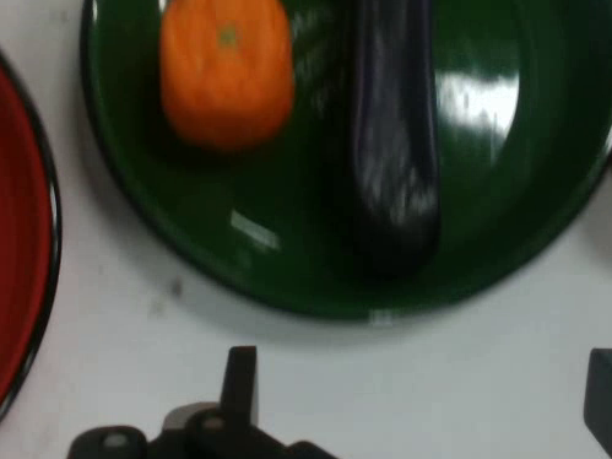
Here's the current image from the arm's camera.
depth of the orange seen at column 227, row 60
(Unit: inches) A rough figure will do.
11in
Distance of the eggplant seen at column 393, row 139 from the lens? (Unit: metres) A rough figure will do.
0.29m
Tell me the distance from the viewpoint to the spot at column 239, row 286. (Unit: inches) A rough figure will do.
11in
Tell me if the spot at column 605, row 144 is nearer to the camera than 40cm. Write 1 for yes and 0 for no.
1
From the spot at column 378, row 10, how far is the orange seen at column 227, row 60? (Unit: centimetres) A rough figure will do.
7cm
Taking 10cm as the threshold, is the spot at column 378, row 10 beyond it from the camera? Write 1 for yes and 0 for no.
1
